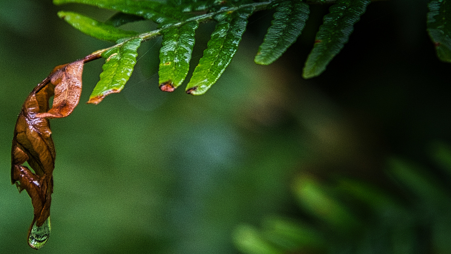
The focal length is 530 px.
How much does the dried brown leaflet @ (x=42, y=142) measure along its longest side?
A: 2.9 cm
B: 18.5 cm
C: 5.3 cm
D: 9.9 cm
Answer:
A: 2.9 cm
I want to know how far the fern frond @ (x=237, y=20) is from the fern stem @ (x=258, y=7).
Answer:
0.6 cm
